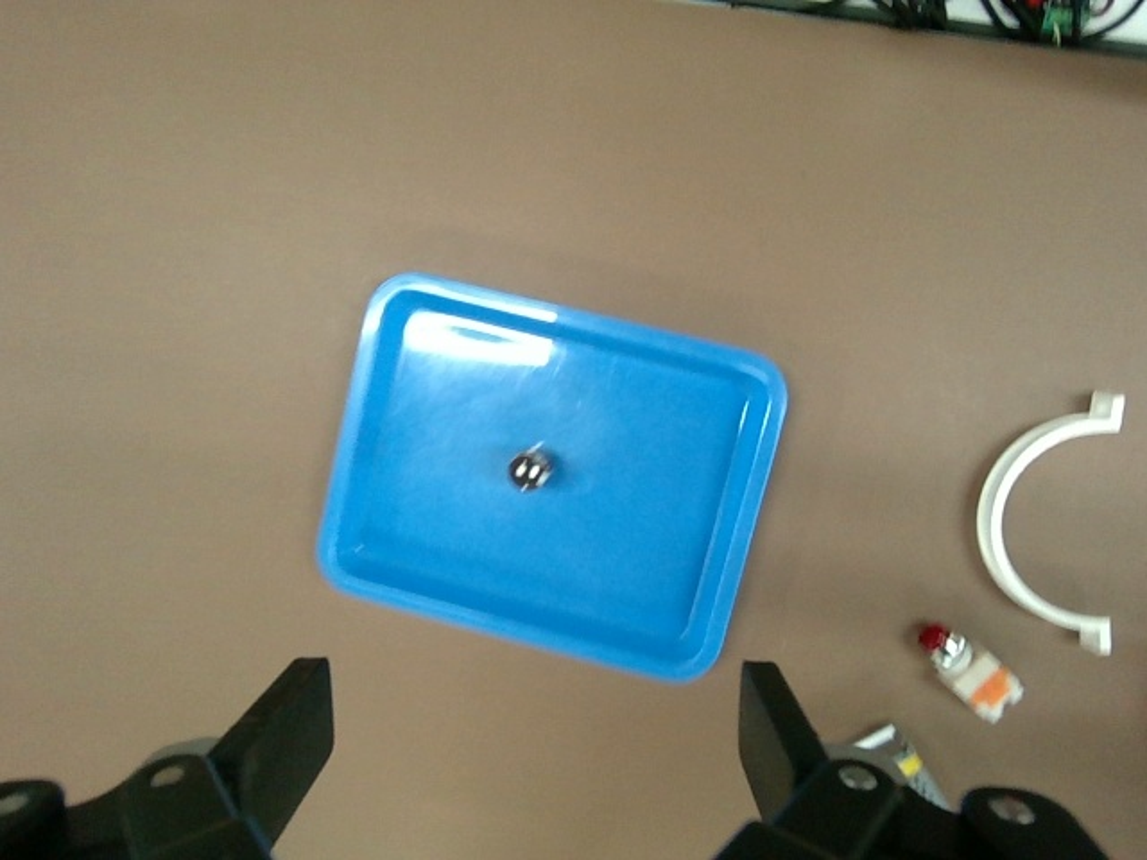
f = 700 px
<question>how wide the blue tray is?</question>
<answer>The blue tray has a width of 33.4 centimetres.</answer>
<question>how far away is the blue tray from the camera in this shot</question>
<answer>The camera is separated from the blue tray by 57.4 centimetres.</answer>
